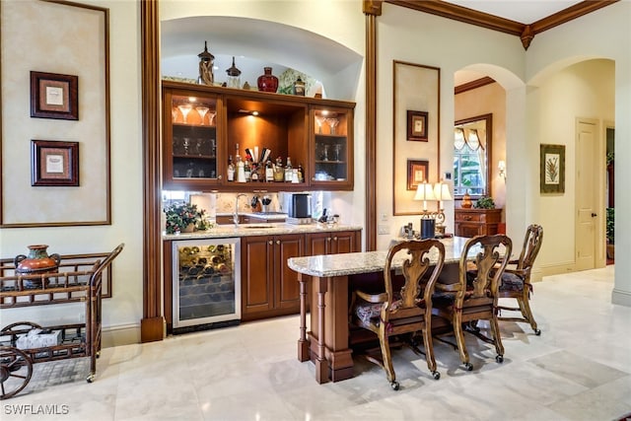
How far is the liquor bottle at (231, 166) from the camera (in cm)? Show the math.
Opposite edges: (231, 155), (231, 181)
Physical span ~ 28.9 cm
Span in pixels = 181 - 155 = 26 px
Focal length ~ 400 px
Distance from the camera = focal length * physical span / span in pixels = 400 * 28.9 / 26 = 444.6 cm
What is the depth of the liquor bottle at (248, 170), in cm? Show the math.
Opposite edges: (248, 160), (248, 182)
Physical span ~ 24.8 cm
Span in pixels = 182 - 160 = 22 px
Distance from the camera = focal length * physical span / span in pixels = 400 * 24.8 / 22 = 450.9 cm
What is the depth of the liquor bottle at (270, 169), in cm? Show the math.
Opposite edges: (269, 159), (269, 181)
Physical span ~ 25.4 cm
Span in pixels = 181 - 159 = 22 px
Distance from the camera = focal length * physical span / span in pixels = 400 * 25.4 / 22 = 461.8 cm
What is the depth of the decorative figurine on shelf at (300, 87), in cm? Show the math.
Opposite edges: (299, 76), (299, 95)
Physical span ~ 23.6 cm
Span in pixels = 95 - 76 = 19 px
Distance from the camera = focal length * physical span / span in pixels = 400 * 23.6 / 19 = 496.8 cm
